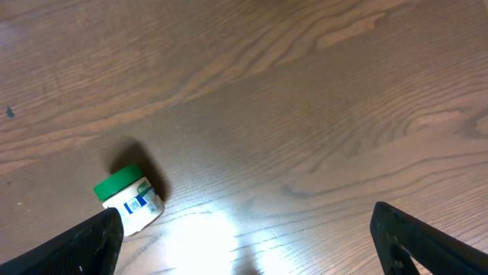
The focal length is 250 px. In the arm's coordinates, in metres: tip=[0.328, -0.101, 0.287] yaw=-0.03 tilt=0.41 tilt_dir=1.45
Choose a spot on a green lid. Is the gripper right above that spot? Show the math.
Green lid: at (130, 174)
Spot straight below the gripper: (235, 154)
Offset right in the picture ≈ -0.146 m
Offset up in the picture ≈ -0.023 m
Picture right, in the arm's axes = (cos(yaw), sin(yaw)) = (cos(-0.03), sin(-0.03)) = (1.000, -0.030)
Picture up, in the arm's axes = (-sin(yaw), cos(yaw)) = (0.030, 1.000)
Move = offset right * picture right + offset up * picture up = -0.146 * (1.000, -0.030) + (-0.023) * (0.030, 1.000) = (-0.147, -0.019) m
Goal = tip + move = (0.328, -0.101) + (-0.147, -0.019) = (0.181, -0.120) m
Length of the move = sqrt((-0.147)^2 + (-0.019)^2) = 0.148 m
Lined up (within 0.02 m)? 0.148 >= 0.02, so no
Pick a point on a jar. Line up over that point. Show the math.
Jar: at (126, 193)
Spot straight below the gripper: (235, 154)
Offset right in the picture ≈ -0.144 m
Offset up in the picture ≈ -0.045 m
Picture right, in the arm's axes = (cos(yaw), sin(yaw)) = (cos(-0.03), sin(-0.03)) = (1.000, -0.030)
Picture up, in the arm's axes = (-sin(yaw), cos(yaw)) = (0.030, 1.000)
Move = offset right * picture right + offset up * picture up = -0.144 * (1.000, -0.030) + (-0.045) * (0.030, 1.000) = (-0.145, -0.041) m
Goal = tip + move = (0.328, -0.101) + (-0.145, -0.041) = (0.183, -0.142) m
Length of the move = sqrt((-0.145)^2 + (-0.041)^2) = 0.151 m
Lined up before moving (within 0.02 m)? 0.151 >= 0.02, so no
